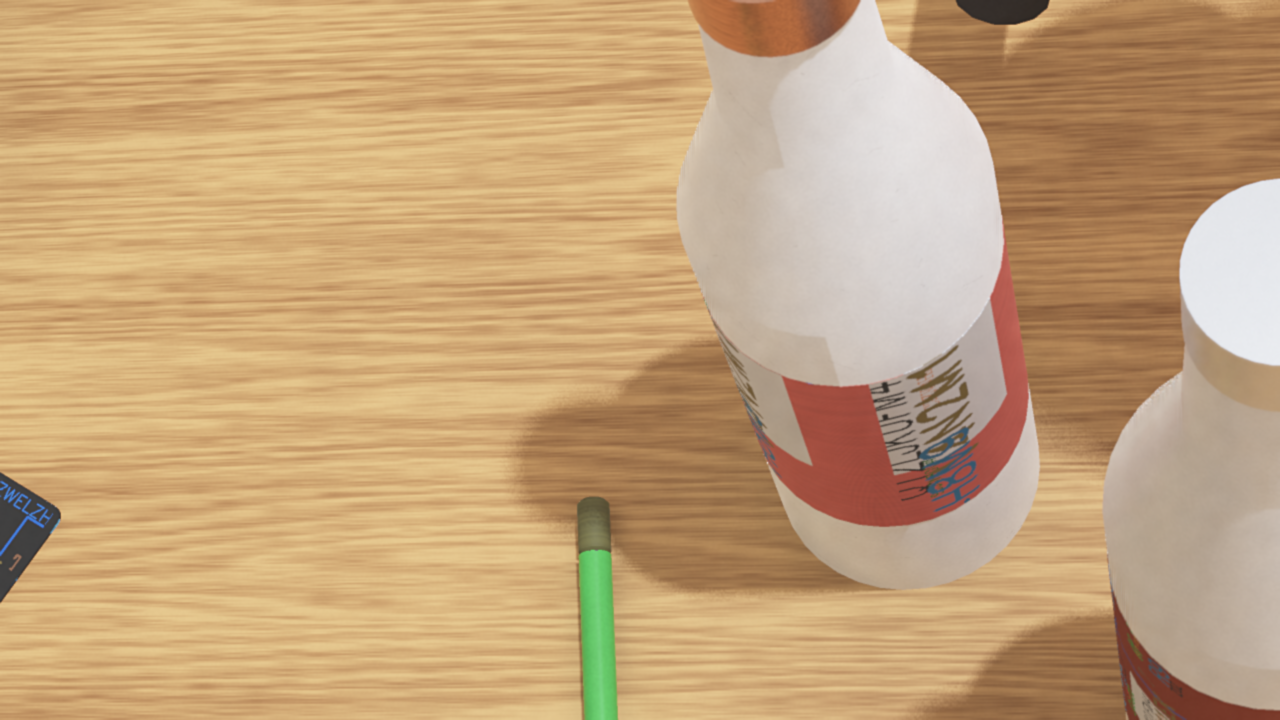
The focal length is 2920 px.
Operator: What's the distance from my viewpoint to the spot at pixel (925, 432)? (in millimetres) A rough figure will do.
Robot: 580
Operator: distance camera the spot at pixel (272, 595)
(in millimetres) A rough figure will do.
Robot: 686
Operator: what is distance of the spot at pixel (803, 0) to the camera
(in millimetres) A rough figure will do.
Robot: 459
Operator: Which one is farther, camera-wise: the spot at pixel (1259, 549) or the spot at pixel (312, 466)?
Robot: spot at pixel (312, 466)
Operator: Estimate the distance between the camera and the spot at pixel (1172, 570). (in millimetres) A rough figure will do.
Robot: 489
